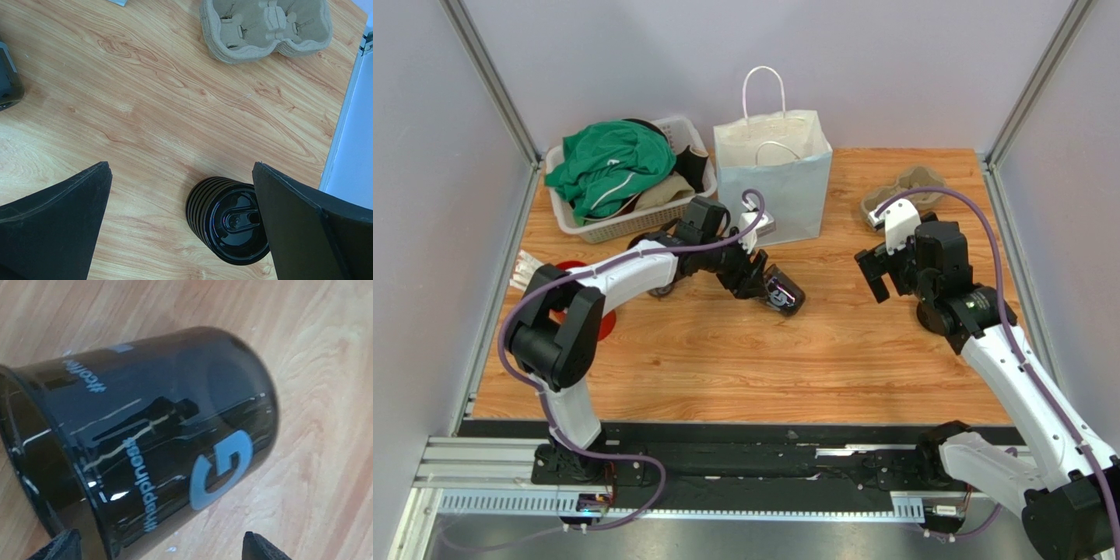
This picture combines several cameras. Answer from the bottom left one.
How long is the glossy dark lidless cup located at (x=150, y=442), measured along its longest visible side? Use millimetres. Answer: About 107 mm
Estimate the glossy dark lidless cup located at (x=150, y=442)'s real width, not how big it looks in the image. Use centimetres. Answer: About 6.8 cm
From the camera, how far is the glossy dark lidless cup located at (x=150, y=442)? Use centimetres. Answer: About 15.1 cm
